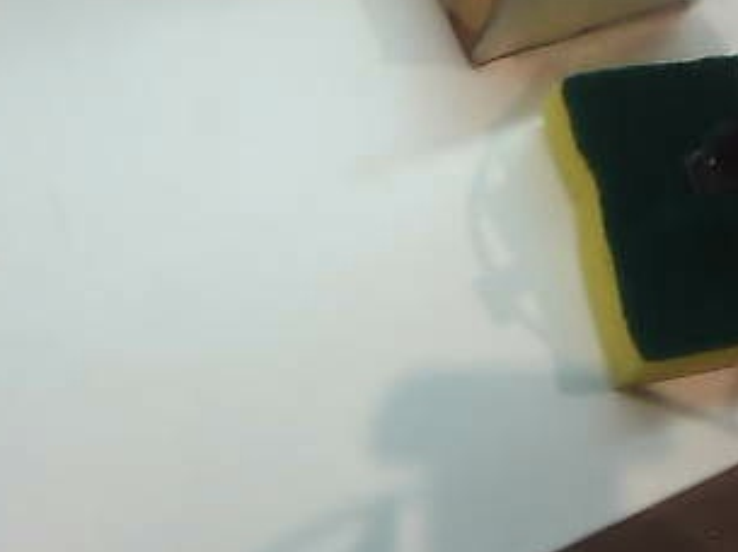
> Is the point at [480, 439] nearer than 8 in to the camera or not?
no
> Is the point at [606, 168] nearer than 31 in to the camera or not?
yes
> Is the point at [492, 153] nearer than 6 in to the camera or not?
no
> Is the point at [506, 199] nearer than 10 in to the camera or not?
no
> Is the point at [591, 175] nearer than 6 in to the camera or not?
no
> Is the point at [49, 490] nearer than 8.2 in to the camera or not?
no
